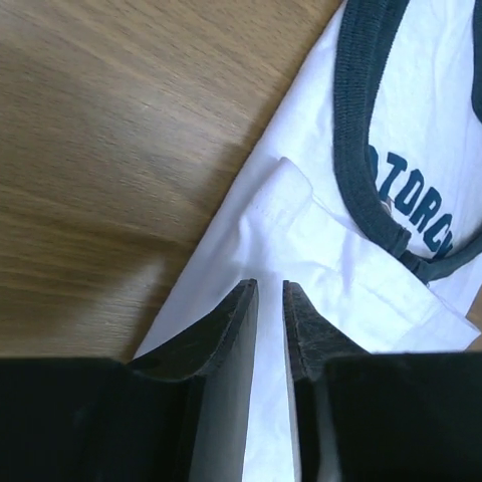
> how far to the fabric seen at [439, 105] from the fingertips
The fabric is 6.1 inches away.
